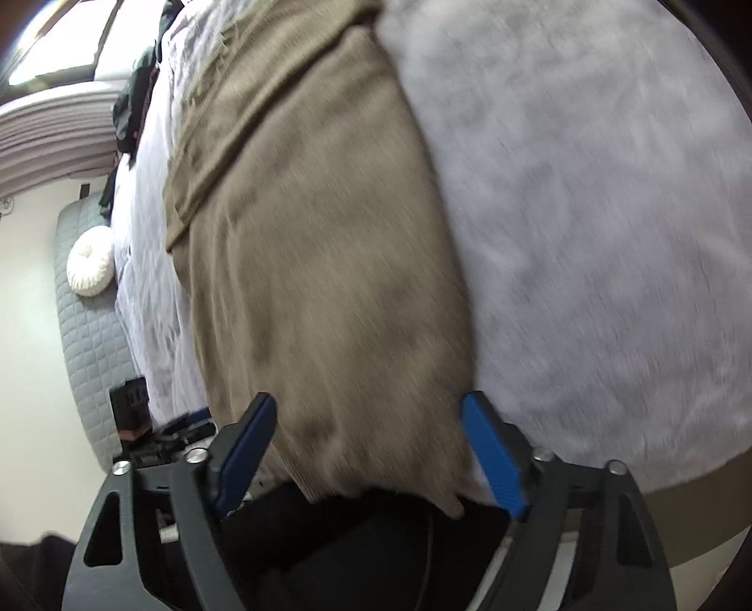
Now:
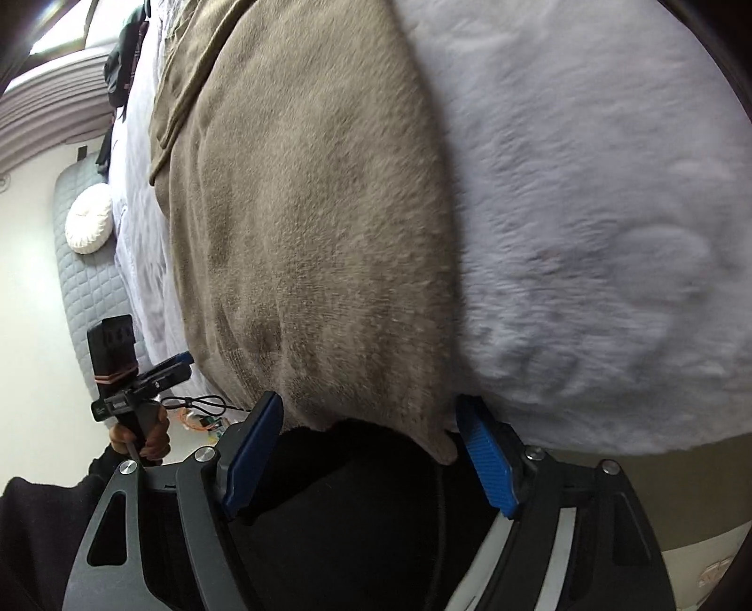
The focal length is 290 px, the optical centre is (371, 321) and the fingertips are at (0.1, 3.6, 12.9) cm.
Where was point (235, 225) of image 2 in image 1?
[277, 331]
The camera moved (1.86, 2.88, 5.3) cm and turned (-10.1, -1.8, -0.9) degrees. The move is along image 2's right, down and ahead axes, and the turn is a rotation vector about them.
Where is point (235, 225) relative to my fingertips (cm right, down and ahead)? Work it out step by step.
In image 1: (277, 331)
Lens distortion: too large to triangulate
Estimated depth ≈ 15.7 cm
Right of the camera ≈ -8.4 cm
Down from the camera ≈ -5.9 cm
Offset = (right, down, depth) - fingertips = (-8.4, -5.9, 15.7) - (0.1, 3.6, 12.9) = (-8.5, -9.5, 2.8) cm
Between the fingers? no
